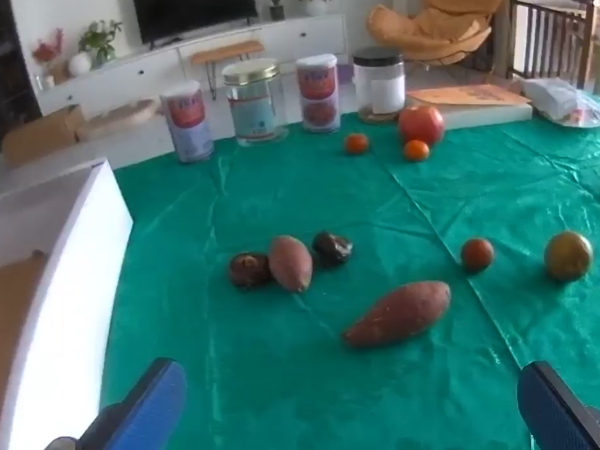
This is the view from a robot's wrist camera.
If this photo were flipped horizontally, which side of the television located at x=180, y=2 would the apple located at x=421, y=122 appear on, right or left? left
Suppose a lens blur is added that grows stronger with distance from the camera. Which of the apple or the television would be more blurred? the television
Pulled directly away from the camera, would the television lead the way ahead of the apple? yes
If I tell someone standing where the camera is to look left of the apple to find the television, is that correct advice? yes
